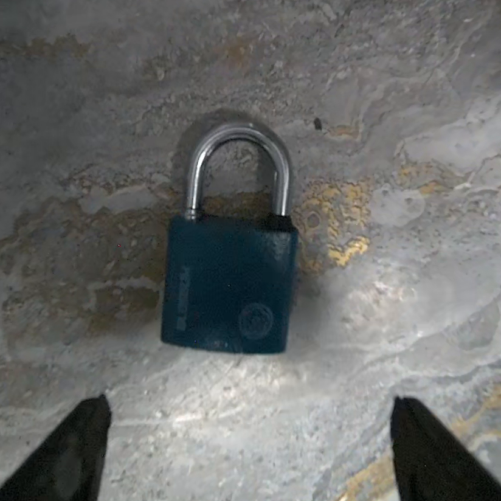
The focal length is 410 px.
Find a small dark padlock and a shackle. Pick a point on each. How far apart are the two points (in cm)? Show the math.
Small dark padlock: pixel (231, 258), depth ≈ 11.4 cm
Shackle: pixel (231, 131), depth ≈ 12.0 cm
Offset across the image ≈ 3.4 cm
Depth offset = 12.0 - 11.4 = 0.6 cm
Straight-line distance = √(offset across the image² + depth offset²) = √(3.4² + 0.6²) = 3.5 cm
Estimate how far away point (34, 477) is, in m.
0.073
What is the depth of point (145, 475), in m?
0.136
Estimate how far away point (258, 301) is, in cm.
11.6
